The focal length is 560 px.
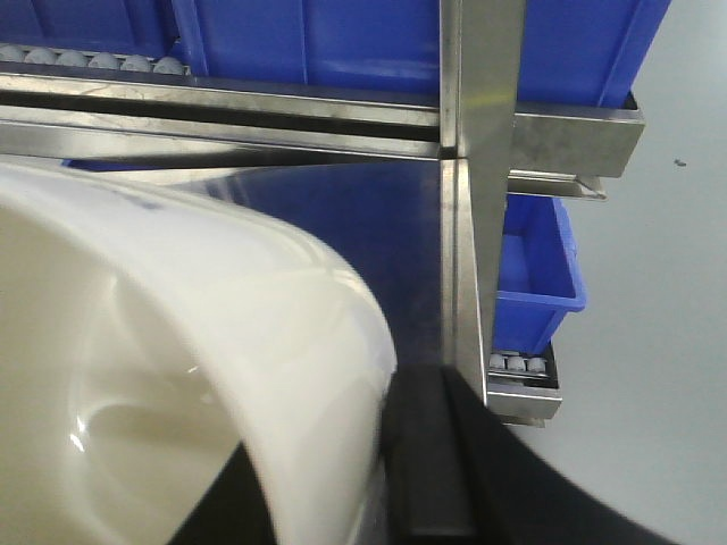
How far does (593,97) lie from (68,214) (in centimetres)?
53.7

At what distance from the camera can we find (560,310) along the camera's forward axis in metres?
0.917

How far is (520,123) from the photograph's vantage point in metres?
0.526

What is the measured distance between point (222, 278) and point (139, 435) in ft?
0.339

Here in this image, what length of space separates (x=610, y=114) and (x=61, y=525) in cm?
52.7

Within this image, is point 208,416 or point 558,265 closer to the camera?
point 208,416

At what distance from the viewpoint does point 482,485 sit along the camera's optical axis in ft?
0.248

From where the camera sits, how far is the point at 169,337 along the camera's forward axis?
173 millimetres

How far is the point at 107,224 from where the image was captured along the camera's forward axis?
0.090 meters

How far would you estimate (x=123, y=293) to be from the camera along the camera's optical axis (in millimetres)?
171

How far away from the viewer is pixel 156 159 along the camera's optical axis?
0.548 meters

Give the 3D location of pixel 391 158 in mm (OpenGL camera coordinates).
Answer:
(26, 89, -520)

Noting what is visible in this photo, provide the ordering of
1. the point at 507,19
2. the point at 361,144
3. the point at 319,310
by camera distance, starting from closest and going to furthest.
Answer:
the point at 319,310 < the point at 507,19 < the point at 361,144

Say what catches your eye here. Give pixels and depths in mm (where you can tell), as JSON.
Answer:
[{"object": "steel upright post", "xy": [477, 170], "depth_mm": 522}, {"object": "blue crate", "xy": [540, 274], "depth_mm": 1085}, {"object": "white bin", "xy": [172, 342]}]

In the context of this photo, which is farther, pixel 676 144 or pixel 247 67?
pixel 676 144

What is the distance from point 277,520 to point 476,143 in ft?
1.516

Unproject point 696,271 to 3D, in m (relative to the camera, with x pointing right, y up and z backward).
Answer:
(0.807, -0.042, -1.372)

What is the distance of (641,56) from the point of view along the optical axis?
51.6 centimetres
